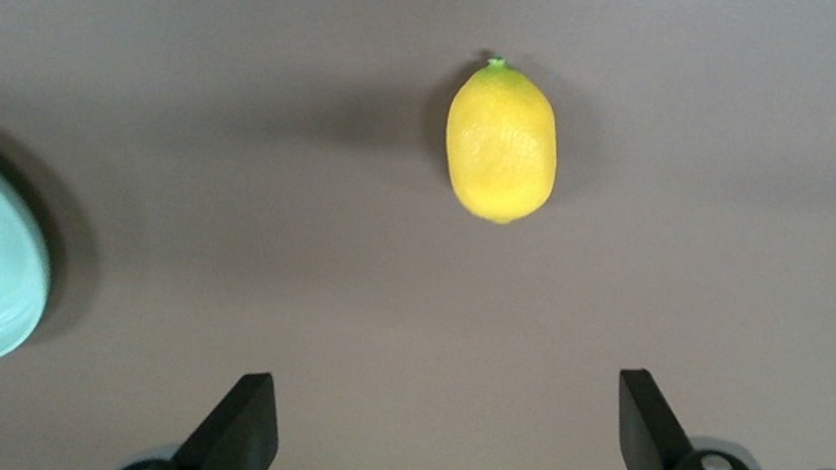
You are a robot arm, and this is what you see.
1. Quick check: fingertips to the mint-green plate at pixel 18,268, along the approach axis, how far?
230 mm
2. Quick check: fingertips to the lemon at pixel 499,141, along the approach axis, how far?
136 mm
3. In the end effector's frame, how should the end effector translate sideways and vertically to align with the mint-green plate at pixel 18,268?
305 mm to the left, 36 mm down
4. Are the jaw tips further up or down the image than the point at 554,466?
up
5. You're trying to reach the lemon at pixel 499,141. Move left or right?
right
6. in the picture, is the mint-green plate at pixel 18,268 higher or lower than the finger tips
higher
